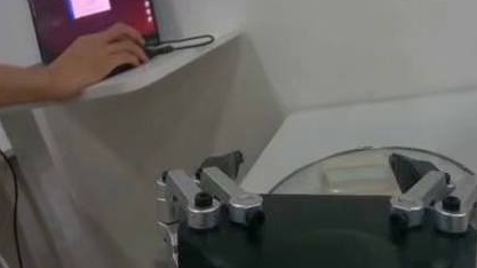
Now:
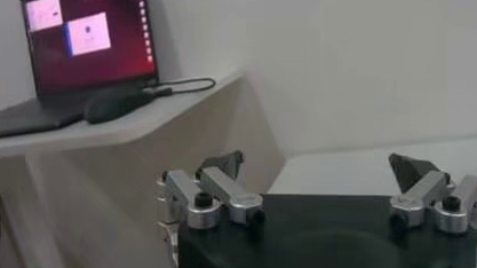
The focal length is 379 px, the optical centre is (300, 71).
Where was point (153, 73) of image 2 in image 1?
[154, 33]
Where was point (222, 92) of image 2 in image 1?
[221, 48]
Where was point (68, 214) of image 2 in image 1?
[79, 173]
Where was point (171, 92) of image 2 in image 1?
[171, 48]
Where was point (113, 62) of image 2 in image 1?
[114, 24]
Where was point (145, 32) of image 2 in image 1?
out of view
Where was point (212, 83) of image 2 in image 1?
[210, 38]
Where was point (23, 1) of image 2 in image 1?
out of view
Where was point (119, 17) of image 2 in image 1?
out of view
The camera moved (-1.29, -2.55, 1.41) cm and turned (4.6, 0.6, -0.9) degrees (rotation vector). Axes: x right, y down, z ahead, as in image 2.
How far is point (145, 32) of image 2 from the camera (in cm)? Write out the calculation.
Match in image 1: out of view, so can't triangulate
Estimated depth ≈ 83.8 cm
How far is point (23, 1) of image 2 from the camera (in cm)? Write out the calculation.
Match in image 1: out of view, so can't triangulate
Estimated depth ≈ 98.5 cm
